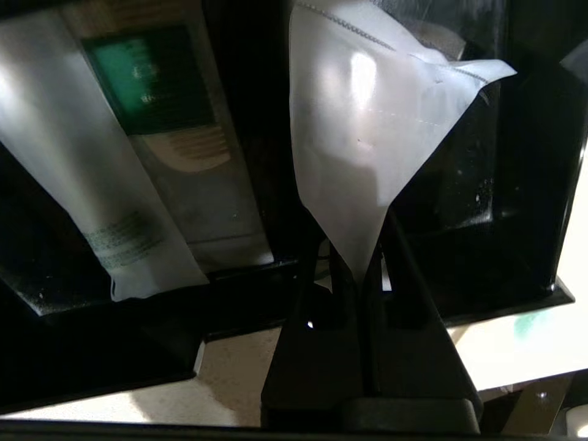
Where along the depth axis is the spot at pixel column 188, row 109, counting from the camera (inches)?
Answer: 5.1 in
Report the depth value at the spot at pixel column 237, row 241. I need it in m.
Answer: 0.163 m
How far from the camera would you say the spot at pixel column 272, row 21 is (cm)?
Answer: 11.4 cm
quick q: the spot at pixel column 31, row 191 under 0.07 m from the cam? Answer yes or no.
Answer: No
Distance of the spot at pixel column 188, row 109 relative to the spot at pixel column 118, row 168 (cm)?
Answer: 3.1 cm
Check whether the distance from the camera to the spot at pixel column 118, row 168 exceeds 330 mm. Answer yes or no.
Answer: No
